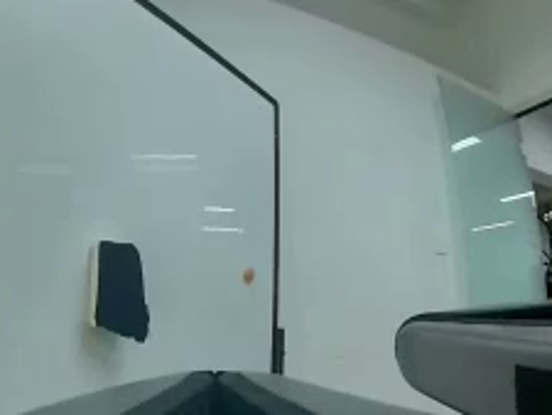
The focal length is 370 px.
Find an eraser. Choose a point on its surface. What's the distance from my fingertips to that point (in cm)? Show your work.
Where the fingertips would meet: pixel (252, 358), depth ≈ 11.0 cm
Eraser: pixel (121, 290), depth ≈ 47.1 cm
Ahead = object depth - fingertip depth = 47.1 - 11.0 = 36.1 cm
Right of the fingertips ≈ -14.8 cm
Down from the fingertips ≈ 8.3 cm
Straight-line distance = √(ahead² + right² + down²) = √(36.1² + (-14.8)² + 8.3²) = 39.9 cm
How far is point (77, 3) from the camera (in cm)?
51.3
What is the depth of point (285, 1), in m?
2.006
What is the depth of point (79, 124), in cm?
49.5
